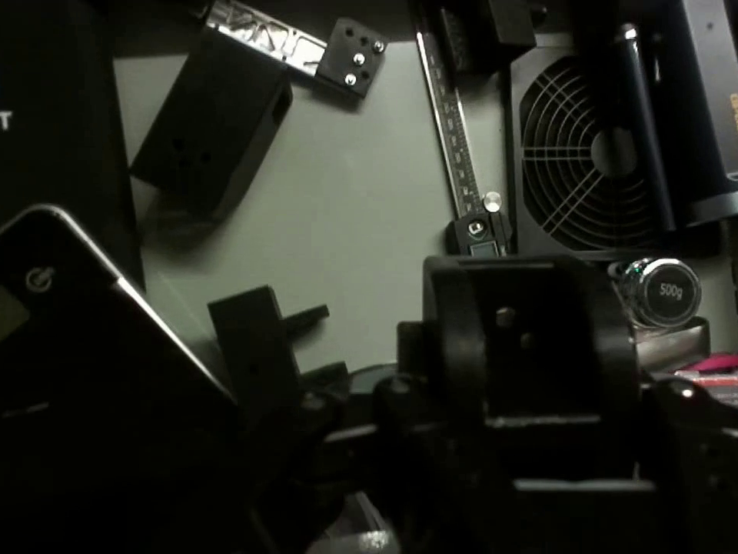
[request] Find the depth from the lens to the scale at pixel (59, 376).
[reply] about 27.6 centimetres
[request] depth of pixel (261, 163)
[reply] about 31.9 centimetres
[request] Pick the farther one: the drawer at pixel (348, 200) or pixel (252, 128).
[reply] the drawer at pixel (348, 200)
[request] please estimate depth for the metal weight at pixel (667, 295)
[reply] about 27.0 centimetres
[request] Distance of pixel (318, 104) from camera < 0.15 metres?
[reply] no
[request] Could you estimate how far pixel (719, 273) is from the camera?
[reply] about 33.3 centimetres
